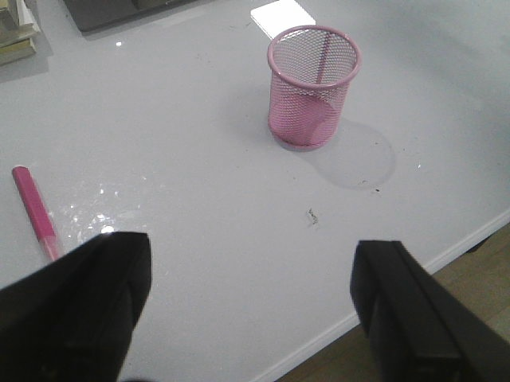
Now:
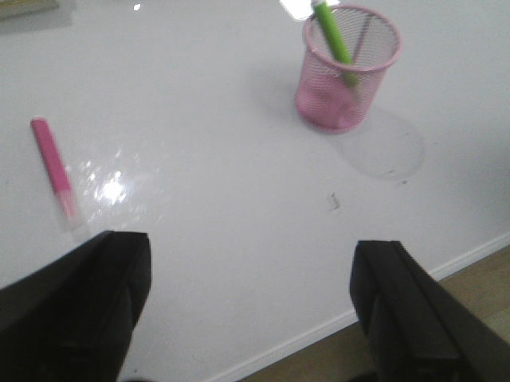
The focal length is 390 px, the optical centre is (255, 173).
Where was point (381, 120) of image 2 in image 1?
[350, 133]
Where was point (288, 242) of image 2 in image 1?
[271, 261]
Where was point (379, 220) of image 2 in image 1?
[358, 230]
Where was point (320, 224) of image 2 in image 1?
[302, 240]
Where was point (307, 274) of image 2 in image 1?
[293, 290]
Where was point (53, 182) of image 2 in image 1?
[37, 228]
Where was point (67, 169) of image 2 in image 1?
[50, 214]
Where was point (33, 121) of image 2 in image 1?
[14, 171]
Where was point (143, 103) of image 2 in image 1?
[121, 142]
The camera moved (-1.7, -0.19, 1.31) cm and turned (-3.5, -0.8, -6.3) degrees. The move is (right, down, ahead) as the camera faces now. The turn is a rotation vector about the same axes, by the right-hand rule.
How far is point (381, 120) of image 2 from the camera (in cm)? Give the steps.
Same point in image 1: (350, 133)
Lens distortion: small
Corrected for the turn = (350, 133) rotated by (3.5, 0.8, 6.3) degrees = (362, 120)
Disparity in x = 362 - 381 = -19 px
Pixels from centre = 362 - 255 = 107 px
Depth = (focal length · move right - pixels from centre · move ahead) / disparity = (390 · (-1.7) - 107 · 1.31) / (-19) = (-663 - 140.17) / (-19) = -803.17 / (-19) = 42.3 cm
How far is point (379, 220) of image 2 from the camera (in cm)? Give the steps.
Same point in image 1: (358, 230)
Lens distortion: small
Corrected for the turn = (358, 230) rotated by (3.5, 0.8, 6.3) degrees = (357, 217)
Disparity in x = 357 - 379 = -22 px
Pixels from centre = 357 - 255 = 102 px
Depth = (focal length · move right - pixels from centre · move ahead) / disparity = (390 · (-1.7) - 102 · 1.31) / (-22) = (-663 - 133.62) / (-22) = -796.62 / (-22) = 36.2 cm
